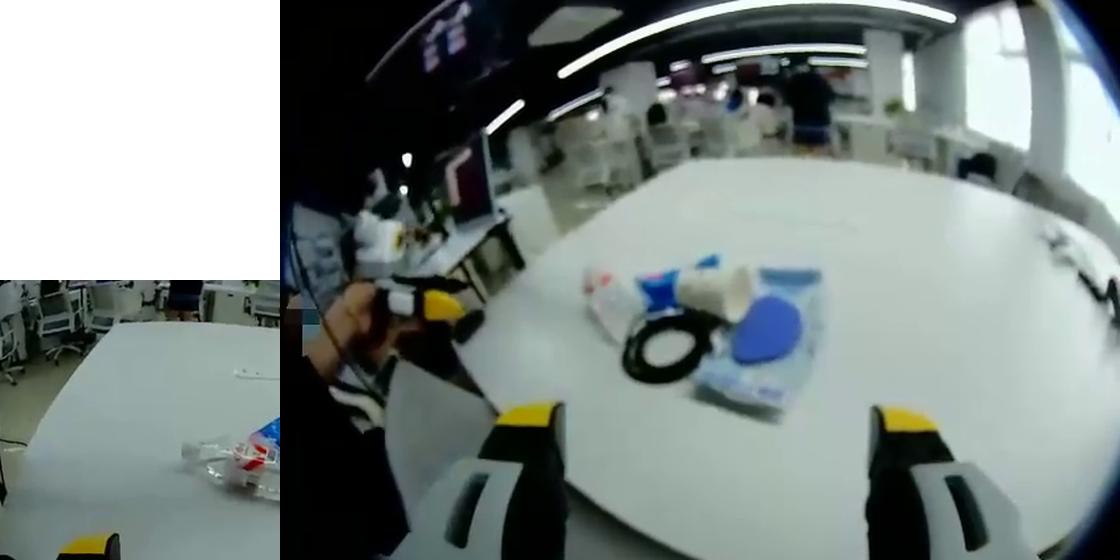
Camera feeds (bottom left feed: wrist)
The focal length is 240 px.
Compared with point (195, 422), is point (126, 398) closer to the camera?
Answer: Nope
Compared with point (156, 349), is the white table at pixel (174, 380) closer to the camera?
Answer: Yep
Compared with point (274, 557), is point (240, 507) closer to the camera?
Answer: Nope
Compared with point (47, 416), is point (139, 332) closer to the camera?
Answer: Nope
distance the white table at pixel (174, 380) and point (274, 557)
I need it in m.
Answer: Approx. 0.445 m
